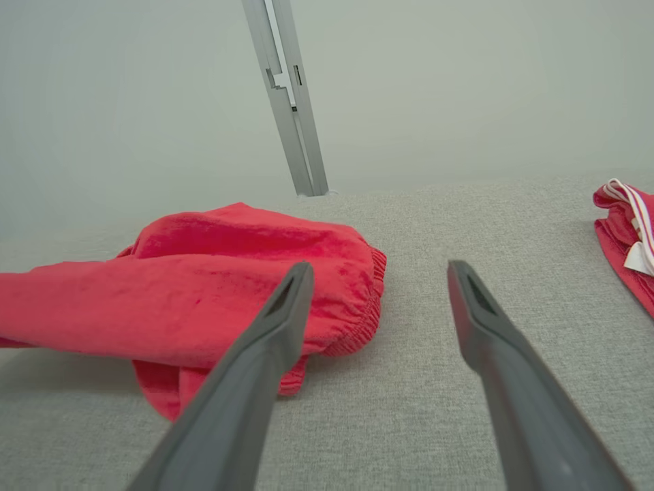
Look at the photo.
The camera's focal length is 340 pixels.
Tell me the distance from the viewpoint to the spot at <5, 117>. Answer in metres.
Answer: Roughly 0.791 metres.
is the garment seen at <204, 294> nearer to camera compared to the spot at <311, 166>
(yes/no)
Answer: yes
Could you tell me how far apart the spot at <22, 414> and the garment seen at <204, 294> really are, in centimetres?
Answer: Straight line: 16.4 centimetres.
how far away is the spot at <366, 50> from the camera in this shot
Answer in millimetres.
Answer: The camera is 598 millimetres from the spot at <366, 50>.
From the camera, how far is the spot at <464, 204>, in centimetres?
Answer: Roughly 35.6 centimetres.
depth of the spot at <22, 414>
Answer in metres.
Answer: The depth is 0.239 metres.
